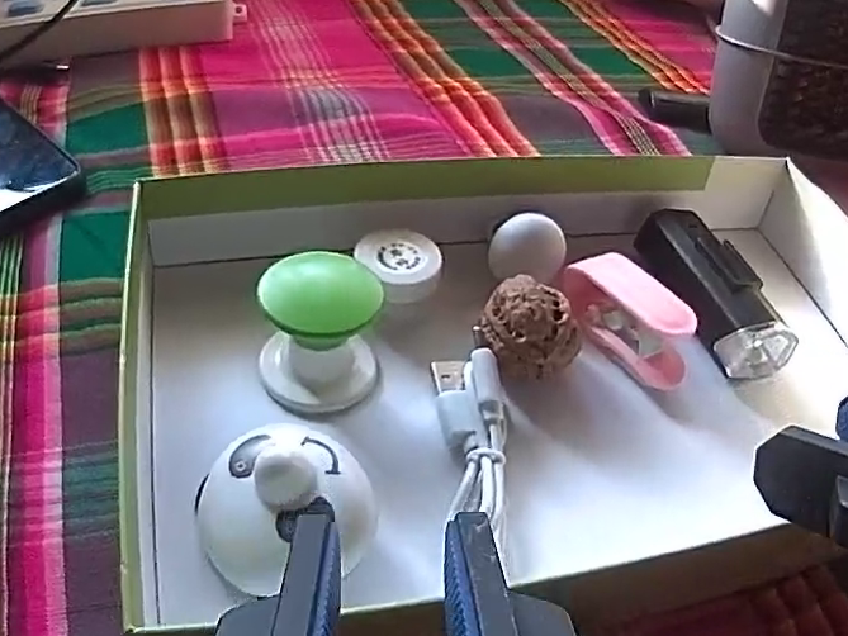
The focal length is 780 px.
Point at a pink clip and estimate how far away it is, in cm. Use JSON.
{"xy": [625, 309], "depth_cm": 22.1}
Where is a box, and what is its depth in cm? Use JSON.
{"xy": [639, 509], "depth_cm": 19.7}
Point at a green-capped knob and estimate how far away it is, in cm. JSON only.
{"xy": [322, 298], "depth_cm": 20.0}
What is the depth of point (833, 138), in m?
0.310
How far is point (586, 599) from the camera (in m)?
0.155
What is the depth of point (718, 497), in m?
0.201
